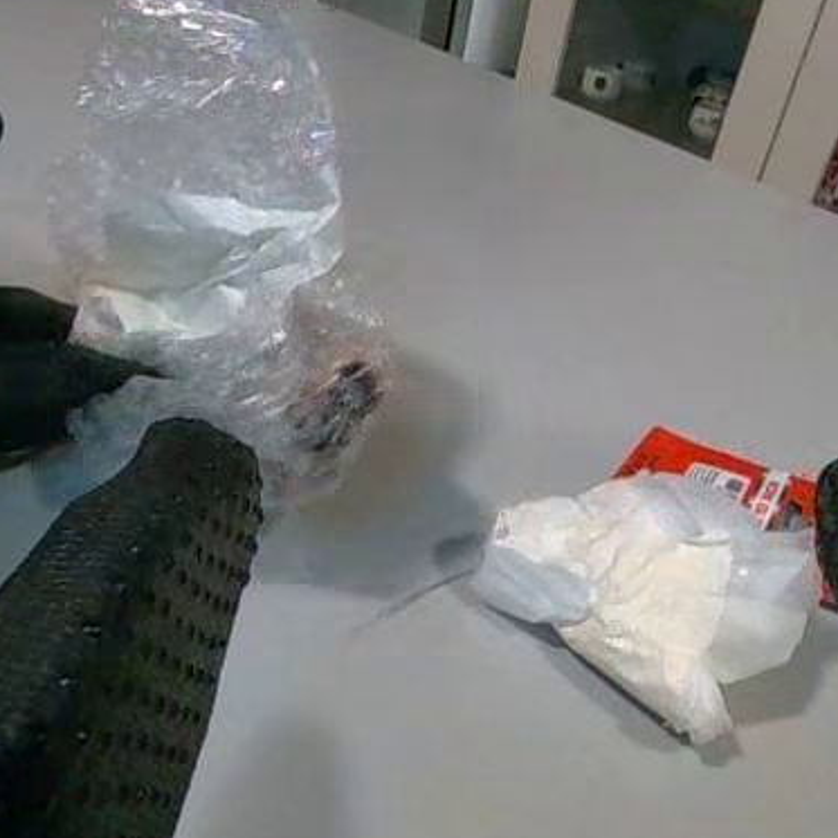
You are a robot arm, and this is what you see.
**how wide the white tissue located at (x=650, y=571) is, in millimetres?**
Roughly 63 mm

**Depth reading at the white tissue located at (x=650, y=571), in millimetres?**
Roughly 202 mm

